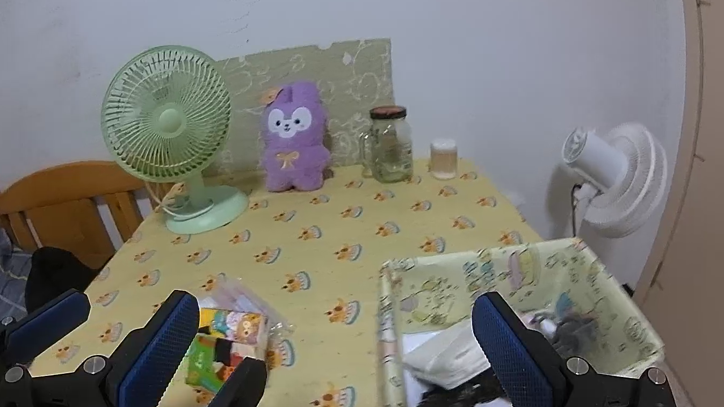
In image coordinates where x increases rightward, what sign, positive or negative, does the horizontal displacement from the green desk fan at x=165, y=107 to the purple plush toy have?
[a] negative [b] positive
[b]
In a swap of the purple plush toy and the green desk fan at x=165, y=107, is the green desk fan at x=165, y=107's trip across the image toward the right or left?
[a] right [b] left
[a]
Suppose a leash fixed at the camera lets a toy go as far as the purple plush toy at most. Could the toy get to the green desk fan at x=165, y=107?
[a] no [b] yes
[b]
